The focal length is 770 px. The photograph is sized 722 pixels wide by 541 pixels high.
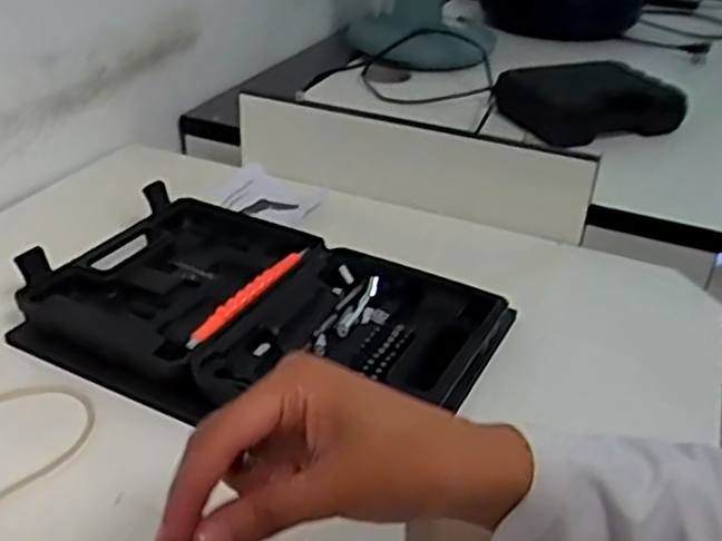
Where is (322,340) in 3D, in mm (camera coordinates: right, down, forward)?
(-30, 54, 599)

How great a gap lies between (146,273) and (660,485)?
0.452 meters

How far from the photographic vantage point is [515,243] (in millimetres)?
798

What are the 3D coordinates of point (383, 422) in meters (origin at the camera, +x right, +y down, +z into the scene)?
(0.008, 0.056, 0.286)

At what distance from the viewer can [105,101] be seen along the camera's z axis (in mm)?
895

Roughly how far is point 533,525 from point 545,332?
49.9 cm

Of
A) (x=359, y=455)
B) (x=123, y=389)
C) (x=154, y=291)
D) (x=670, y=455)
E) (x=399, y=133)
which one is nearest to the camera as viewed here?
(x=359, y=455)

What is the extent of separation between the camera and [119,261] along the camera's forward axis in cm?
68.5

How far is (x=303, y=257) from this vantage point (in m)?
0.672

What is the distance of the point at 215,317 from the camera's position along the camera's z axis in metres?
0.587

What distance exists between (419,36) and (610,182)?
1.159 feet

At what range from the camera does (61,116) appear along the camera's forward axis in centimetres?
83.4

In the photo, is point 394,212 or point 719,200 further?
point 719,200

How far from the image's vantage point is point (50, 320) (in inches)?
23.09

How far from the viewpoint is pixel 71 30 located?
0.813 metres

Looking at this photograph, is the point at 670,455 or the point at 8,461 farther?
the point at 8,461

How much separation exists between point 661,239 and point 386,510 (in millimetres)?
651

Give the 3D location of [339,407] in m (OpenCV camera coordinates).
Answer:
(-0.008, 0.050, 0.282)

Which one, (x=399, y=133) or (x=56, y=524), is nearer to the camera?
(x=56, y=524)

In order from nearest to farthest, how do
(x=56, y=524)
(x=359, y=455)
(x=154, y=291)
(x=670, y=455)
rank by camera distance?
(x=359, y=455)
(x=670, y=455)
(x=56, y=524)
(x=154, y=291)

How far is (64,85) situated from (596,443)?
27.48 inches

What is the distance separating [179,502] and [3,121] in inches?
24.51

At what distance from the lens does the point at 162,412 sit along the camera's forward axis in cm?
54.3
